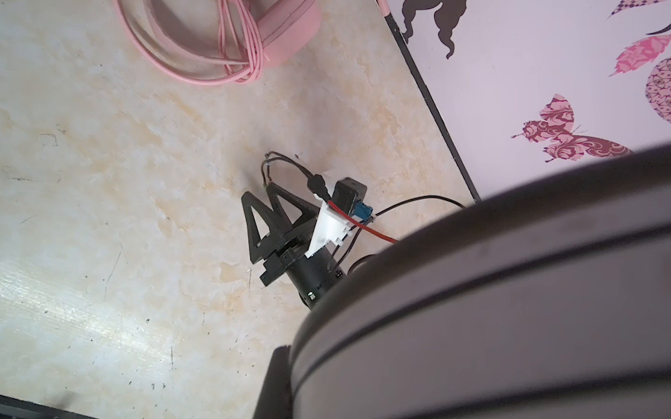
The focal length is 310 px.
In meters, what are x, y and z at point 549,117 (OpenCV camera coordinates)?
(0.401, -0.167, 0.638)

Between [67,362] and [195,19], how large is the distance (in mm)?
402

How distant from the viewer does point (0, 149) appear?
25.4 cm

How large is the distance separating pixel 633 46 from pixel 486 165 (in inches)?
15.21

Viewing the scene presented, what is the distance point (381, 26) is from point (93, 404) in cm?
67.2

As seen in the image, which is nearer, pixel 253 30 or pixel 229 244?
pixel 253 30

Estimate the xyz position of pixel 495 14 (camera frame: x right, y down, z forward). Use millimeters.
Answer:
(253, -295, 518)

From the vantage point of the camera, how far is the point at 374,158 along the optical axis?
60.0 cm

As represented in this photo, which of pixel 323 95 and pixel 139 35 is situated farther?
pixel 323 95

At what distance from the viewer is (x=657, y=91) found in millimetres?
507

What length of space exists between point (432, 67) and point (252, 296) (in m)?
0.547

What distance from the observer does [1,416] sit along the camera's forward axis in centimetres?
29.8

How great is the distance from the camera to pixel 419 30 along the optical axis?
596mm

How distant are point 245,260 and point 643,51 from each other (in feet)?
2.037

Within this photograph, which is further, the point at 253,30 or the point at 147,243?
the point at 147,243

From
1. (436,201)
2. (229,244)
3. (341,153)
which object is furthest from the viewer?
(436,201)

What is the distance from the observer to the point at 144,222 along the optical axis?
0.353 meters

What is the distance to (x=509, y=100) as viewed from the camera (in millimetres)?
646

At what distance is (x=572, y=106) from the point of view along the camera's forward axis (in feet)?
1.951

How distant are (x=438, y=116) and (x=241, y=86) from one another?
0.490m

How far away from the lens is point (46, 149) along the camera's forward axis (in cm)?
27.7

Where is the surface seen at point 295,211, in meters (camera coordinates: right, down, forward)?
(-0.064, 0.001, 0.479)

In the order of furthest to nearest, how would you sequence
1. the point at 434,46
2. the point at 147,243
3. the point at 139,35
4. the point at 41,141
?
the point at 434,46, the point at 147,243, the point at 139,35, the point at 41,141
